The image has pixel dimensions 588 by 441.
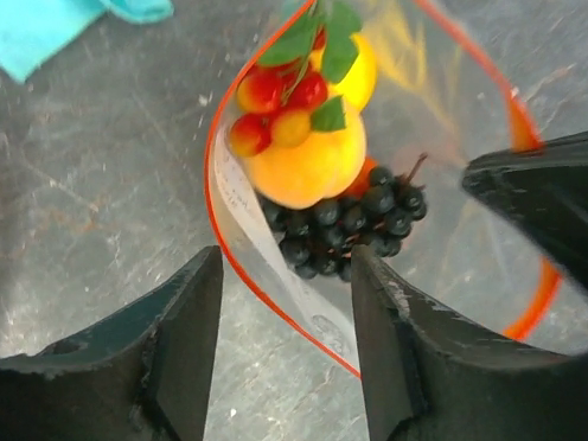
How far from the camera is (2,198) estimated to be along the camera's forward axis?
1.028ft

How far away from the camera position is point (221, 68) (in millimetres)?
369

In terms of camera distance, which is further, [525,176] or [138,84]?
[138,84]

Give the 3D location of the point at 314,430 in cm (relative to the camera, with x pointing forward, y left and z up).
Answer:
(39.7, -1.7, -17.7)

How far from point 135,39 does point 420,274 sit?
0.32 metres

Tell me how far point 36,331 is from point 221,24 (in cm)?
27.0

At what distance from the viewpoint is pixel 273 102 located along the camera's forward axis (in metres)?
0.24

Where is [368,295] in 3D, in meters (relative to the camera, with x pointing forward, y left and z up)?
(0.116, -0.018, -0.018)

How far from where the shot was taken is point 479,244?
18.19 inches

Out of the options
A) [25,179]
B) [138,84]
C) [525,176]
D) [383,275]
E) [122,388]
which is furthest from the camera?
[138,84]

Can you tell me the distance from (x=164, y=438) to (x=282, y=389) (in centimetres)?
32.0

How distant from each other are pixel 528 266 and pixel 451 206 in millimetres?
117

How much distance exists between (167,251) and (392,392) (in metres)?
0.29

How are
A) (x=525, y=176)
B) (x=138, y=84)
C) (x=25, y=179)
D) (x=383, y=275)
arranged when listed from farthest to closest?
(x=138, y=84)
(x=25, y=179)
(x=525, y=176)
(x=383, y=275)

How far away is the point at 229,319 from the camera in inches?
14.60

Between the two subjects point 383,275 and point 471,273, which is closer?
point 383,275

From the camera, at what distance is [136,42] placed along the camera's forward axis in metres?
0.34

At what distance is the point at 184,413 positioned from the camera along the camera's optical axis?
0.322 ft

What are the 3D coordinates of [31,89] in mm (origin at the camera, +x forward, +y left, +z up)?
(319, 186, 93)

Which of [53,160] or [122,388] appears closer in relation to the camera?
[122,388]

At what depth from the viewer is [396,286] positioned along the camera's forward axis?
4.29 inches

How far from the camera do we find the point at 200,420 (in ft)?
0.39

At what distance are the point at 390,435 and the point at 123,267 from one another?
28.8 cm
